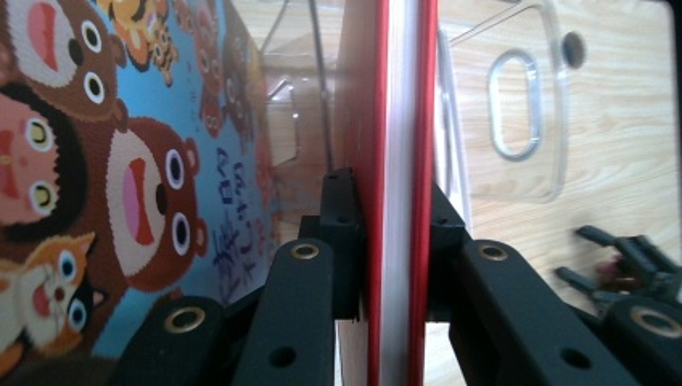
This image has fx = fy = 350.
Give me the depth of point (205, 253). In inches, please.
Approx. 4.7 inches.
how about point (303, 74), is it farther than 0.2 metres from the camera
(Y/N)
Y.
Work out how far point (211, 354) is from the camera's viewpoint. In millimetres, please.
Approx. 54 millimetres.
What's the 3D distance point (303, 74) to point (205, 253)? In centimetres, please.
Approx. 22.8 centimetres.
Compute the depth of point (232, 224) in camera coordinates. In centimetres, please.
Approx. 15.6 centimetres.
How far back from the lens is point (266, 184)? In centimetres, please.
Approx. 25.3 centimetres.
